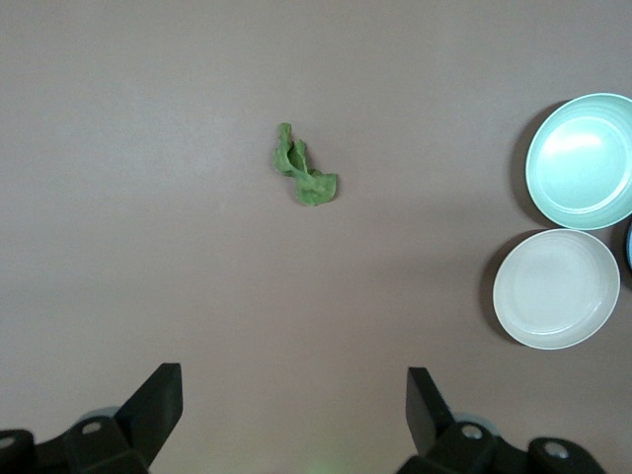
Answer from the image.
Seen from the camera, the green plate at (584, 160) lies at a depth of 23 in.
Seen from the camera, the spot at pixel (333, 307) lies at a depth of 25 in.
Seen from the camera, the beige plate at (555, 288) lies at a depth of 24 in.
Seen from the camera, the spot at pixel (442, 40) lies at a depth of 22 in.
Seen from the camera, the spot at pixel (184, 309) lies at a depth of 25 in.
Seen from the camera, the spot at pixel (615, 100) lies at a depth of 22 in.
